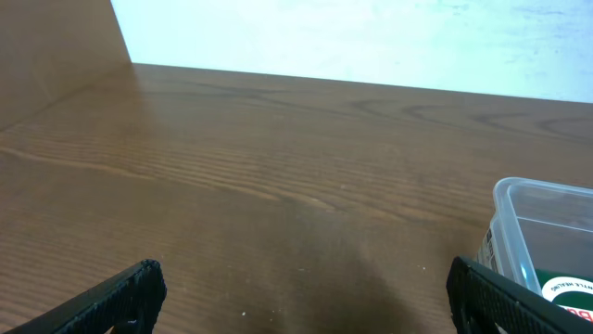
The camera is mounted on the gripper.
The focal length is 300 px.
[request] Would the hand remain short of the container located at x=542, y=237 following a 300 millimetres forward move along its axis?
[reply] No.
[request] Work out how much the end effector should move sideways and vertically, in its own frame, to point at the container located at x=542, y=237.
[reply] Right: 194 millimetres and down: 82 millimetres.
